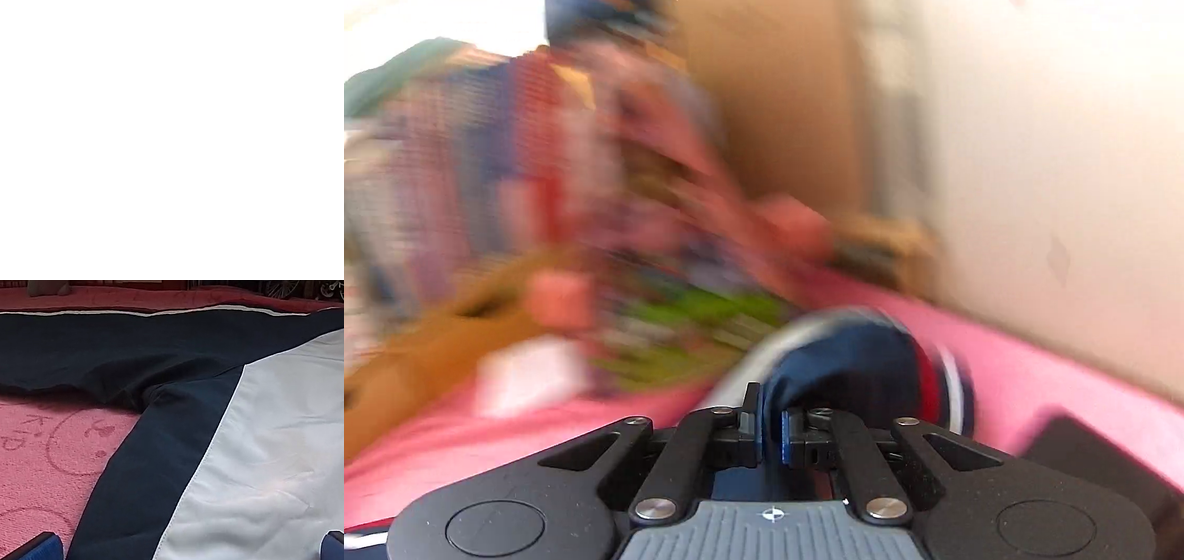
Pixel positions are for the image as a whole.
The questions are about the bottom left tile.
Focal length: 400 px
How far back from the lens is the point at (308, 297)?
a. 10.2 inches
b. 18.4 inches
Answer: b
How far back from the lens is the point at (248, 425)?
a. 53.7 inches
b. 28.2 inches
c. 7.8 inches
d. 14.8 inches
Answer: c
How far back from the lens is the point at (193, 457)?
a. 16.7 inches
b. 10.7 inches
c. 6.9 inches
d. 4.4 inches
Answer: c
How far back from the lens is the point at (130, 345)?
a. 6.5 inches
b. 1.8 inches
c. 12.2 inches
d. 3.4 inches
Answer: c
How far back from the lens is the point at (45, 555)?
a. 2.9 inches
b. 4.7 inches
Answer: b
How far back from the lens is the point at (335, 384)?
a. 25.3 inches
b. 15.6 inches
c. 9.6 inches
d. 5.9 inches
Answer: c
